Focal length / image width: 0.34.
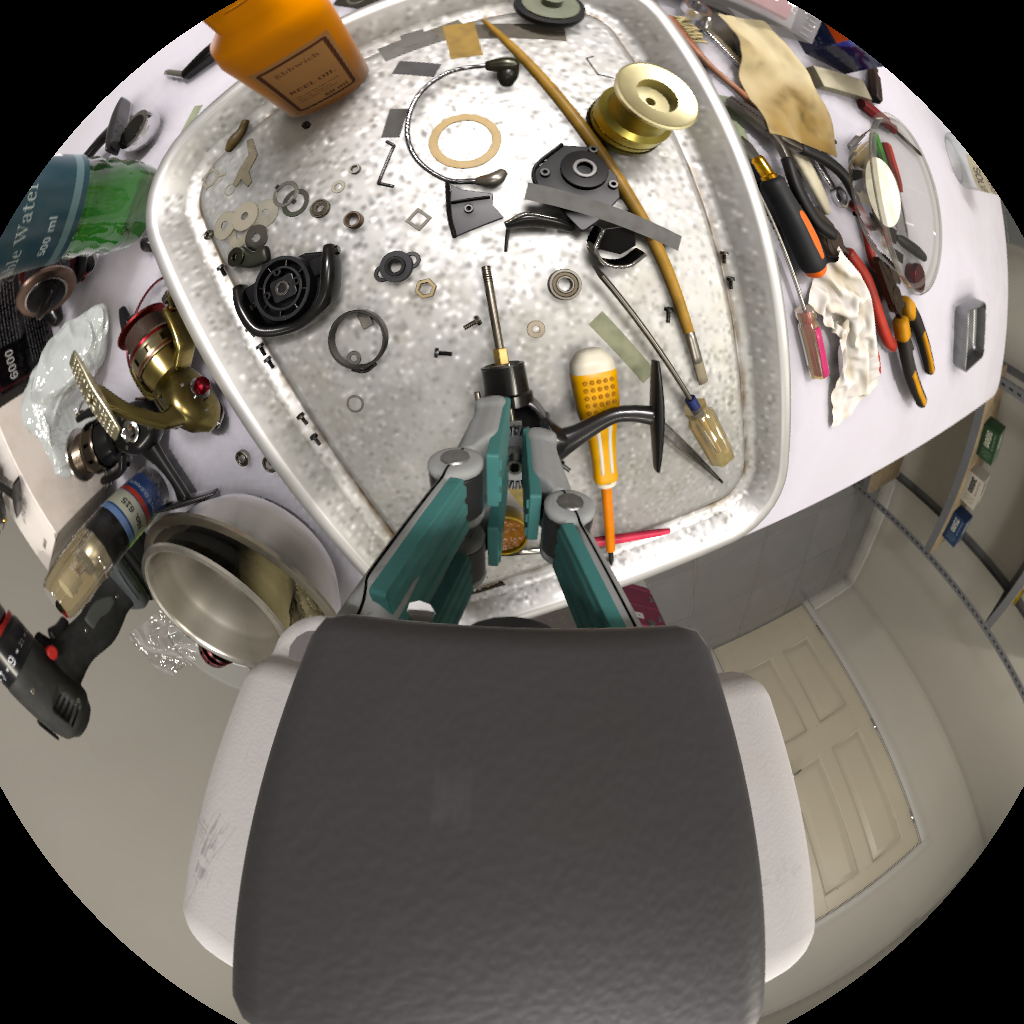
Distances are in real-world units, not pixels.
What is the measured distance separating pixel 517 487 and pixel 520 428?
0.028 metres

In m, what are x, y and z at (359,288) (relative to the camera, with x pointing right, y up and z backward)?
(-0.074, 0.109, -0.135)

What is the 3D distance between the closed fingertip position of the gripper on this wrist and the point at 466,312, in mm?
84

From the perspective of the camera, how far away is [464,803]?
0.014 m

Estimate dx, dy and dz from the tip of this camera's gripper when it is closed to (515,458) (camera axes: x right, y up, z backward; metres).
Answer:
(0.000, 0.005, -0.012)

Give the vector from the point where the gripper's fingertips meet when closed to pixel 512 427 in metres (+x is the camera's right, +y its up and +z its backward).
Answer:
(-0.001, 0.018, -0.013)

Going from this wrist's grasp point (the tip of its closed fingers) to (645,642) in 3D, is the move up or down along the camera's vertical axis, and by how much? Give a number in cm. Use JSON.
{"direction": "down", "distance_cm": 2.6}

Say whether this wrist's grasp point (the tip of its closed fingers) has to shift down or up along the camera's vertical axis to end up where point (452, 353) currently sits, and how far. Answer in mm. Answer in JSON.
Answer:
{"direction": "up", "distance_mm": 62}

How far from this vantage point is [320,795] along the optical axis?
0.042 ft

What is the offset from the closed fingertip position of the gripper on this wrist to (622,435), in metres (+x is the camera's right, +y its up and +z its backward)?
(0.064, 0.028, -0.064)

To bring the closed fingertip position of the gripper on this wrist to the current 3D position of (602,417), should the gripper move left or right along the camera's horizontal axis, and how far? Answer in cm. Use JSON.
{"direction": "right", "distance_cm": 4.3}

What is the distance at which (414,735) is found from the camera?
17 millimetres

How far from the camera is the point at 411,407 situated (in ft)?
0.574

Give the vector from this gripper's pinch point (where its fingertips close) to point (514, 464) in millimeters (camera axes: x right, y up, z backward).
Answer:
(0, 4, -20)

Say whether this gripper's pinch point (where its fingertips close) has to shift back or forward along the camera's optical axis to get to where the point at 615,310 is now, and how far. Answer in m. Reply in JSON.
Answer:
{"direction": "forward", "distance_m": 0.021}

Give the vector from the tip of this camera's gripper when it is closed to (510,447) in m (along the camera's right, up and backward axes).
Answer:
(-0.002, 0.011, -0.018)

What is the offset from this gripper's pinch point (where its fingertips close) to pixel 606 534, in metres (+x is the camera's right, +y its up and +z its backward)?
(0.061, -0.032, -0.092)

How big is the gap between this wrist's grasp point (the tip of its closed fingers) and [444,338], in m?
0.080
